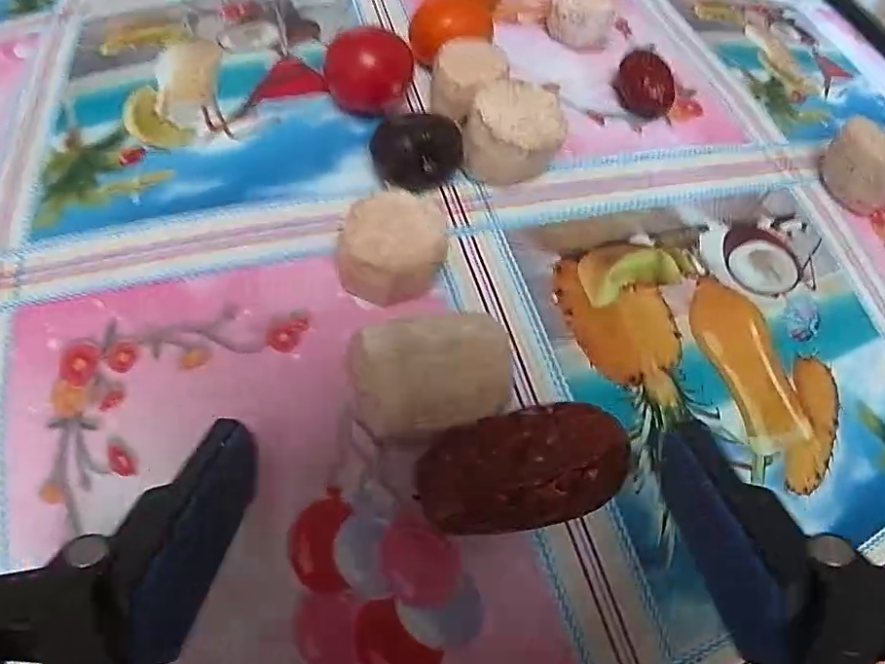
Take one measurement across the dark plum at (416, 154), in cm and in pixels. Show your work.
Real size ≈ 2.7 cm
Opposite edges: (369, 154), (462, 154)
Size in pixels = 462 − 369 = 93 px
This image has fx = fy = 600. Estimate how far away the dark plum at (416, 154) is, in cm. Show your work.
Distance from the camera = focal length × real size ÷ size in pixels = 600 × 2.7 ÷ 93 = 17.4 cm
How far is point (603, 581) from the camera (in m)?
0.118
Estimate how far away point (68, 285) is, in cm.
14.4
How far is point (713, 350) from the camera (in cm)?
16.1
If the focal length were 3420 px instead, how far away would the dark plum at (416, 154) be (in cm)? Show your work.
Distance from the camera = focal length × real size ÷ size in pixels = 3420 × 2.7 ÷ 93 = 99.3 cm
